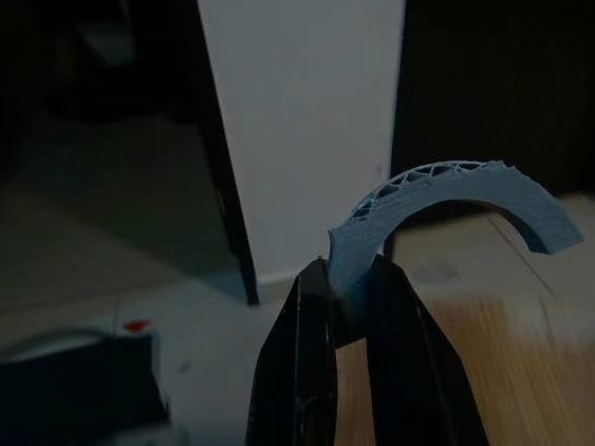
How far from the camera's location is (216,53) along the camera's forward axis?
0.76 meters

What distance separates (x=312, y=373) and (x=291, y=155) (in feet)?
2.80

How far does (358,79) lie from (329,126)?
0.11m

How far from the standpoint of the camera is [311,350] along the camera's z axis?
0.236 feet

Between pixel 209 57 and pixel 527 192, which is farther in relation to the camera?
pixel 209 57

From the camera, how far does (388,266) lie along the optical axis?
95mm

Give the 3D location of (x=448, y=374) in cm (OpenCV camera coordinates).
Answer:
(2.5, 2.5, 7.1)

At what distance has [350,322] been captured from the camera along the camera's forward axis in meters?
0.10

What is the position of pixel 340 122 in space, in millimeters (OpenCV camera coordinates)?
(90, -209, 878)

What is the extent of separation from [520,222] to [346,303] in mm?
50

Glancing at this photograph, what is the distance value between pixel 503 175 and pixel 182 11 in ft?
2.45

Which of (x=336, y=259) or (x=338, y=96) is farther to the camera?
(x=338, y=96)

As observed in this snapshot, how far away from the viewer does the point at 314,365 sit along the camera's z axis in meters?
0.07

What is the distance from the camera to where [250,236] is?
3.371 feet

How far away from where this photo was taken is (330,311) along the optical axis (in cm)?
8.3

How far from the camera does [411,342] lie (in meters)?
0.07

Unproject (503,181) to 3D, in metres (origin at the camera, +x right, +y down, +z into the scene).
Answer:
(0.047, -0.010, 0.096)

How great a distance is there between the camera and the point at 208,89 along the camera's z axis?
797 mm
